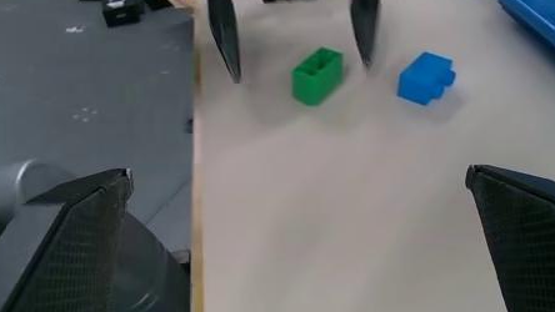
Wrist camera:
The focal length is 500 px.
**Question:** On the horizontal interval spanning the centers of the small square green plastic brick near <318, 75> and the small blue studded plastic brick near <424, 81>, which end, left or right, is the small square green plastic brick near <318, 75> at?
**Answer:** Left.

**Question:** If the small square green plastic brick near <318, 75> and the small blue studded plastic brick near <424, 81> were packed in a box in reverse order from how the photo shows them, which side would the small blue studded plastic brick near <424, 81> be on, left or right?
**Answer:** Left.

